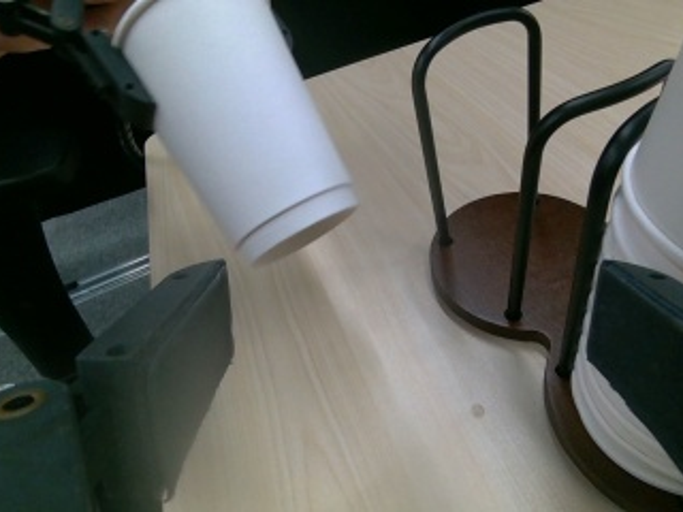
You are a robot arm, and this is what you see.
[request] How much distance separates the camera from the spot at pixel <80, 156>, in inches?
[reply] Approximately 15.9 inches
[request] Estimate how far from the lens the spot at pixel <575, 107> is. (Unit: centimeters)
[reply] Approximately 14.8 centimeters
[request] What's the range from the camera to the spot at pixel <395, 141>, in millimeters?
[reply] Approximately 384 millimeters
